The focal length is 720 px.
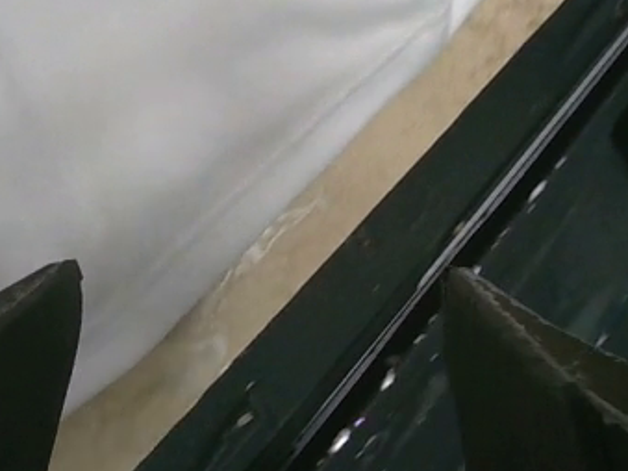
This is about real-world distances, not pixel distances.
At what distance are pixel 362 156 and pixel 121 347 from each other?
0.301 feet

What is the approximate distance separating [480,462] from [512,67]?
0.172 m

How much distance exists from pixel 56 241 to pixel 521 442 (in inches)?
4.79

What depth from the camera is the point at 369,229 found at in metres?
0.229

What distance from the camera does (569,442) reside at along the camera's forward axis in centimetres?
8.6

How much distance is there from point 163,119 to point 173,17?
0.027 meters

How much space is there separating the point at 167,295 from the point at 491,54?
143 mm

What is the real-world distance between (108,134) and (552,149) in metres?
0.167

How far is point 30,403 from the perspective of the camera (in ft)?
0.407

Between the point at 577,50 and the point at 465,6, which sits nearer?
the point at 465,6

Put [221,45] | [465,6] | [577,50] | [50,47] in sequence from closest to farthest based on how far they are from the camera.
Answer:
[50,47] → [221,45] → [465,6] → [577,50]

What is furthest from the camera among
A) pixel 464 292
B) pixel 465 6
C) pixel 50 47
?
pixel 465 6

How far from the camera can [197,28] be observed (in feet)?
0.628

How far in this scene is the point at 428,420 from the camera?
23.8 cm

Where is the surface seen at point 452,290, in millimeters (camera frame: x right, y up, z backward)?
(27, -11, -145)

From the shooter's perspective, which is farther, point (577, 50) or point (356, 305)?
point (577, 50)

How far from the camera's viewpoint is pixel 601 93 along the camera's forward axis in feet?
0.928

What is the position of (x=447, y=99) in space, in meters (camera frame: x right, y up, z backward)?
(0.045, 0.046, -0.243)

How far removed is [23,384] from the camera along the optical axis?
12.0 centimetres

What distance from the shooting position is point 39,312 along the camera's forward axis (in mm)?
126

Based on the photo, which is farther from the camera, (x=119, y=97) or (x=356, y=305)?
(x=356, y=305)

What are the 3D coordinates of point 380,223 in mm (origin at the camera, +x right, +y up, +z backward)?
(21, 4, -231)

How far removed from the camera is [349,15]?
0.215m
